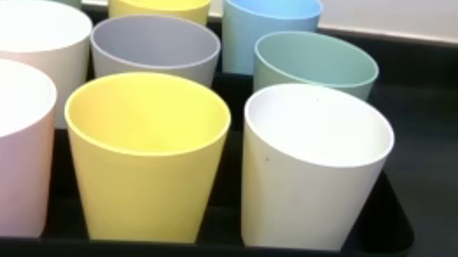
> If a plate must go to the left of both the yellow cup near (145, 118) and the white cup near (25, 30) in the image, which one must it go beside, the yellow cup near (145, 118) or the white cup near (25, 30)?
The white cup
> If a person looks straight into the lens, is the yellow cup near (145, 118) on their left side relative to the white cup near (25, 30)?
Yes
